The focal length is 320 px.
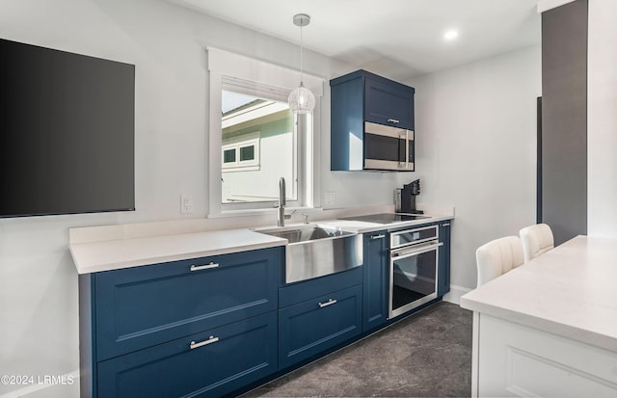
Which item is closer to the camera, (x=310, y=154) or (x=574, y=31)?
(x=574, y=31)

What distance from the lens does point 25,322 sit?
167 centimetres

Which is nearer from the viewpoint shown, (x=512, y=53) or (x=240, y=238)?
(x=240, y=238)

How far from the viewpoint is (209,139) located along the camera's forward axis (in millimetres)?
2309

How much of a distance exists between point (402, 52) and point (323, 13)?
3.40ft

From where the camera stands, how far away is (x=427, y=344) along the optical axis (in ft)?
8.11

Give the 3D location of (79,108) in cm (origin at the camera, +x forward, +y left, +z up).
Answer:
(166, 117, 46)

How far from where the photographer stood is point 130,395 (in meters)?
1.46

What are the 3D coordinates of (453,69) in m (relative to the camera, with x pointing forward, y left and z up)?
(3.34, -1.50, 1.33)

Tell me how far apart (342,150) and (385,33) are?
1.02m

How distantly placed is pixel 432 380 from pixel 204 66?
2.57 m

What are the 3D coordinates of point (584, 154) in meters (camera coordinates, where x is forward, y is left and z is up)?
(2.06, -1.76, 0.28)

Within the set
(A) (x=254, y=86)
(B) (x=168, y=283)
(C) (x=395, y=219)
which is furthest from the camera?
(C) (x=395, y=219)

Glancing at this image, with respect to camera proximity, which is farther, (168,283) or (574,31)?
(574,31)

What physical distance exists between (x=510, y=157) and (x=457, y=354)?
181cm

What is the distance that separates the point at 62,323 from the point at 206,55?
73.6 inches

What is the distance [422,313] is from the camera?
3068 mm

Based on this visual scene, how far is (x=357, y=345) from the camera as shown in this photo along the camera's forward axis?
2.46 metres

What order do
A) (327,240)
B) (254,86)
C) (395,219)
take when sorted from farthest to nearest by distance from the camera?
1. (395,219)
2. (254,86)
3. (327,240)

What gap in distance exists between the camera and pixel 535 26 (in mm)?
2486

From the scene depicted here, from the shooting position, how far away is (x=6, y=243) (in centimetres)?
162

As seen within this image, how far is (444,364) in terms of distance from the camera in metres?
2.19

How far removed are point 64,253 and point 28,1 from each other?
132 centimetres
